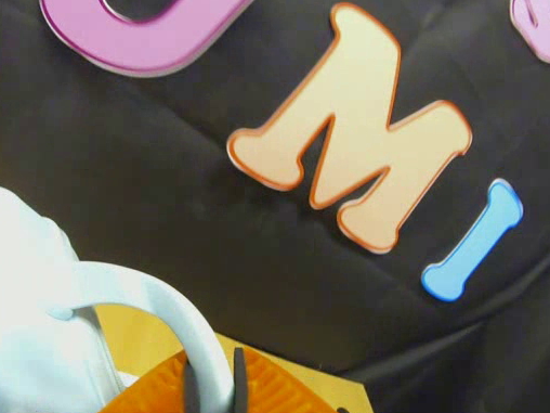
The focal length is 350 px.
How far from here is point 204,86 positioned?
411 mm

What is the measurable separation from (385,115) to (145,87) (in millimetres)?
333

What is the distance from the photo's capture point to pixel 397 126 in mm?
474

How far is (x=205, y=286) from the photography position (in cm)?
55.2

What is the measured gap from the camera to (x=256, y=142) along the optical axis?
454 mm

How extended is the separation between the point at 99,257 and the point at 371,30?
0.576 metres

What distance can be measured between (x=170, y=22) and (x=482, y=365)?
1.049 meters

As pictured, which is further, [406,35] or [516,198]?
[516,198]

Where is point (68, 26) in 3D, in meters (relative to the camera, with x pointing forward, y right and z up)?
(0.340, -0.263, 0.274)

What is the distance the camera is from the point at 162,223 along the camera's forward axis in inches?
19.56

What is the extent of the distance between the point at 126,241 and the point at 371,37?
0.501 meters

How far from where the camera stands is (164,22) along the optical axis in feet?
1.168

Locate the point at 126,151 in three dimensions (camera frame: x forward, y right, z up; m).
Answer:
(0.439, -0.203, 0.087)

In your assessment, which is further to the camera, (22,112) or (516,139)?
(516,139)

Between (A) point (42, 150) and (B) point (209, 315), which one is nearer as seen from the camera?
(A) point (42, 150)

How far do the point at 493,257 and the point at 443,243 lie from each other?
159mm

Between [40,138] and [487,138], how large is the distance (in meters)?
0.716

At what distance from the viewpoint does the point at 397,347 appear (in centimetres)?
68.7

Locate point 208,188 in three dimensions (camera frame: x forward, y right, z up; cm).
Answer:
(47.8, -9.3, 2.9)

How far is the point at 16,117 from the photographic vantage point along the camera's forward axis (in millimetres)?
391

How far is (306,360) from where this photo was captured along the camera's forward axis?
66.6 centimetres
